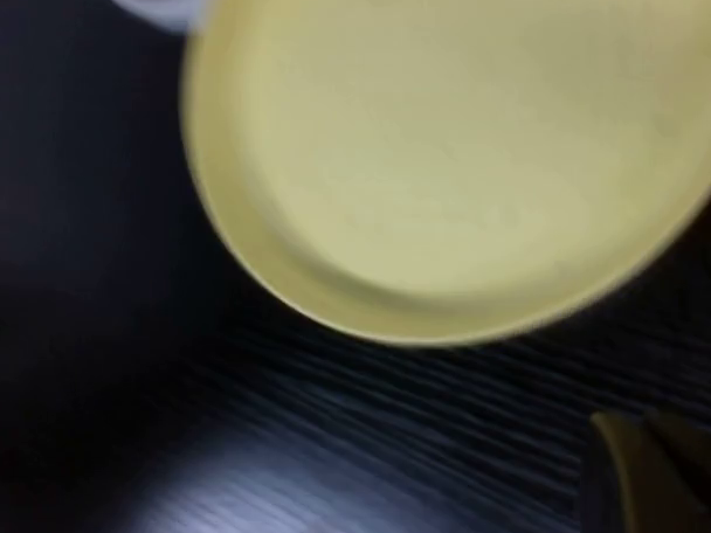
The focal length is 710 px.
Camera distance of the spot at (646, 175)?

About 209 mm.

The spot at (219, 276) closer than the spot at (503, 412)? Return a boolean.

False

Distance of the plate @ (460, 156) from the lens?

It's roughly 235 mm from the lens.

The spot at (45, 147) is how far from the camera?

Around 326 mm.

